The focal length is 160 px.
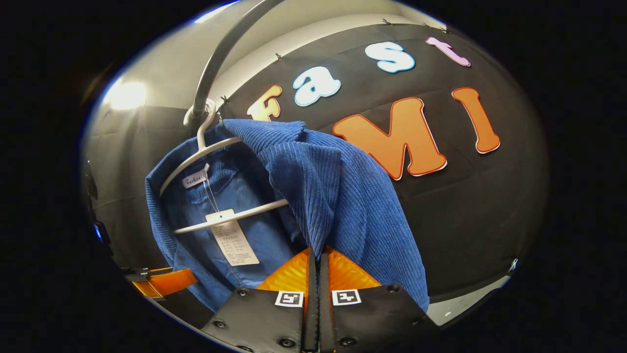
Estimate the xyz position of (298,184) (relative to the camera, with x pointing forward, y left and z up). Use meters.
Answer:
(0.127, 0.014, -0.003)

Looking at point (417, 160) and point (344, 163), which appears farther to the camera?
point (417, 160)

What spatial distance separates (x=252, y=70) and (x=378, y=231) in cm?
117.4

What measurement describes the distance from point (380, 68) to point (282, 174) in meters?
0.713

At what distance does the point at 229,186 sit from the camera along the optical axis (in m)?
0.178

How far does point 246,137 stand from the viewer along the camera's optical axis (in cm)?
13.4

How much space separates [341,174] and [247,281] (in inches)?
9.31

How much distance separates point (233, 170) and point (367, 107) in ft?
1.830

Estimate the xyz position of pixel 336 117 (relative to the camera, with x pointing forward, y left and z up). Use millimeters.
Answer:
(593, -89, 293)

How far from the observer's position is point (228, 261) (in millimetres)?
184

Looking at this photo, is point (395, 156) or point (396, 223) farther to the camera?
point (395, 156)

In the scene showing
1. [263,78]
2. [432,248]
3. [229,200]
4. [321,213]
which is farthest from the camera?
[263,78]

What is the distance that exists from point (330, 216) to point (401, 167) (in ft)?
1.595

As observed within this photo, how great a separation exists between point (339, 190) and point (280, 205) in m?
0.071

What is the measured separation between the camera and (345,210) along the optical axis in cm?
13.3

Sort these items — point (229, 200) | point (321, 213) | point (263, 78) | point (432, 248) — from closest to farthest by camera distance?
point (321, 213) → point (229, 200) → point (432, 248) → point (263, 78)

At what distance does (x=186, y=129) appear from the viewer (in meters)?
0.173

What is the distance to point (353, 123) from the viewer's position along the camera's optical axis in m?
0.564

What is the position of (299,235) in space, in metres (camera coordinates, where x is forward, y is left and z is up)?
(0.182, 0.020, -0.076)

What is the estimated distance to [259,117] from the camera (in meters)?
0.763

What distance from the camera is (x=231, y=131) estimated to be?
15.2 centimetres

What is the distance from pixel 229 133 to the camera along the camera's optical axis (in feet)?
0.551
